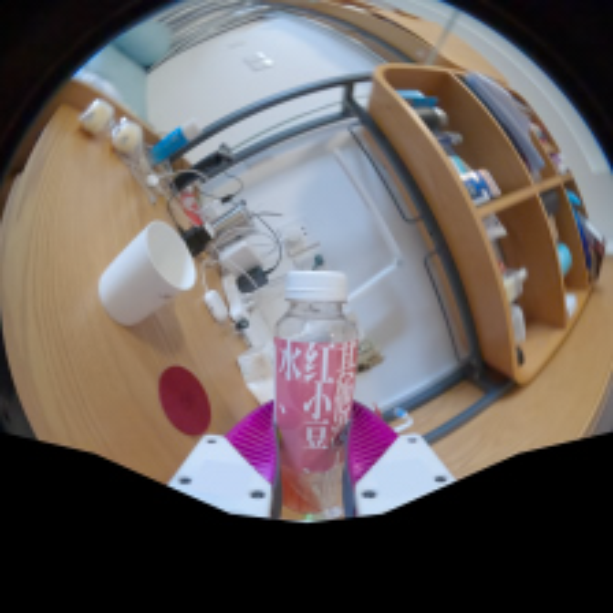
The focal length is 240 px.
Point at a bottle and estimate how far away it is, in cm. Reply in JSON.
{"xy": [316, 346], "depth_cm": 10.4}
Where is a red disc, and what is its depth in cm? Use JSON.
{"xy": [184, 400], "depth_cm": 23.2}
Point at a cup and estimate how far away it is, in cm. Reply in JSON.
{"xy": [146, 258], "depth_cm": 15.6}
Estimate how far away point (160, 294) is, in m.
0.178
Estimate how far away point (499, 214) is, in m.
0.495
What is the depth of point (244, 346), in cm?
46.9
